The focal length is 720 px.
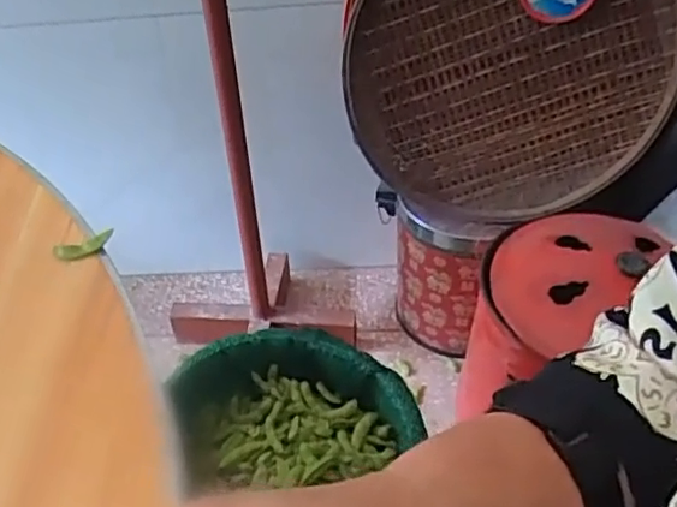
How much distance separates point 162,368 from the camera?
1368mm

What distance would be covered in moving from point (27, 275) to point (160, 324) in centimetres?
103.6

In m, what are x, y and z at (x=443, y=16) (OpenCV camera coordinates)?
(0.161, -0.376, 1.156)

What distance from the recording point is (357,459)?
81.8 centimetres

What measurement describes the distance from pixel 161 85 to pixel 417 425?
0.949 m

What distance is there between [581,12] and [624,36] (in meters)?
0.079

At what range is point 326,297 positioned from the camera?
1.562m

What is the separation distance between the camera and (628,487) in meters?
0.298

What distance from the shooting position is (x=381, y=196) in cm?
132.9

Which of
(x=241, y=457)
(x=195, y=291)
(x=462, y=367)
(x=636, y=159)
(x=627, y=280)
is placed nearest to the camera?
(x=241, y=457)

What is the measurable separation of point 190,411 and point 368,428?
22.7 centimetres

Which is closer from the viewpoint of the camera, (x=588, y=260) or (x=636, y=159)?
(x=588, y=260)

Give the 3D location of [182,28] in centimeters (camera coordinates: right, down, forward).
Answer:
(-27.5, -39.4, 122.5)

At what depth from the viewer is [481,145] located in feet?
4.031

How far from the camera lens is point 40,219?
1.642 ft

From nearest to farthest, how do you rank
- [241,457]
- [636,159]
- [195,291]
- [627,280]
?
[241,457]
[627,280]
[636,159]
[195,291]

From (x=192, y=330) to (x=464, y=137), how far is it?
0.633 meters

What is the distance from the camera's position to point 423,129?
1.217 m

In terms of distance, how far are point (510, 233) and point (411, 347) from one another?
36.1 cm

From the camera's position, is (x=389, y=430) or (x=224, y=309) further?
(x=224, y=309)

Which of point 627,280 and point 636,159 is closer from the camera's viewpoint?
point 627,280

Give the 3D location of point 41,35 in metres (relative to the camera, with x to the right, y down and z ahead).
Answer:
(-0.586, -0.430, 1.349)

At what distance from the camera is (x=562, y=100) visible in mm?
1216
